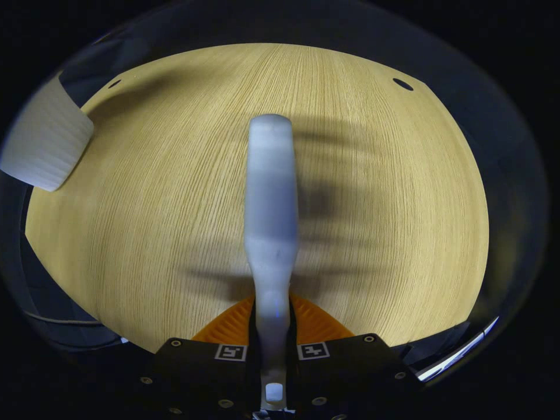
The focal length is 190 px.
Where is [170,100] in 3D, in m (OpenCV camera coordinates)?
(-0.156, -0.187, 0.193)

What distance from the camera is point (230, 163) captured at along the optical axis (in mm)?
170

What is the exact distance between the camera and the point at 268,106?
0.19 m

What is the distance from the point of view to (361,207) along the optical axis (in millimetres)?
163

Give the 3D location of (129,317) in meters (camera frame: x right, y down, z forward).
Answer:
(-0.173, 0.144, 0.128)

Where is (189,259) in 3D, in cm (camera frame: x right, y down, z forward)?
(-8.1, 5.0, 14.9)

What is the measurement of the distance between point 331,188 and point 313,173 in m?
0.02

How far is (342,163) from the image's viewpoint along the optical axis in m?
0.17

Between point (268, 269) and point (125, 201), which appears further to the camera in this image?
point (125, 201)

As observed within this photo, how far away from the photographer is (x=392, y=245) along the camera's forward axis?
0.16m

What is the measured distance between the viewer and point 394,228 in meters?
0.16

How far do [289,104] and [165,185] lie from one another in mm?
172

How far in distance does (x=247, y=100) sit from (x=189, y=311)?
10.71 inches

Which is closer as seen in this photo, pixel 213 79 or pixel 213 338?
pixel 213 338

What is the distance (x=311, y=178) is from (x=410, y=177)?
122 millimetres

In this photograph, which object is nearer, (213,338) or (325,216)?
(213,338)

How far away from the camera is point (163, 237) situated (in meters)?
0.15

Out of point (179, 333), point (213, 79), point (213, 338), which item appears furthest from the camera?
point (213, 79)

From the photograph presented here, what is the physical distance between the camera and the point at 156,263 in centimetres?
14.6

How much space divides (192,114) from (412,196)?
0.28 m

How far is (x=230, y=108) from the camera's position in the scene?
7.31 inches

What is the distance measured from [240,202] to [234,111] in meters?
0.13

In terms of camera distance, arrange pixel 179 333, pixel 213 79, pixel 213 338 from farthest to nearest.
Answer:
pixel 213 79 → pixel 179 333 → pixel 213 338
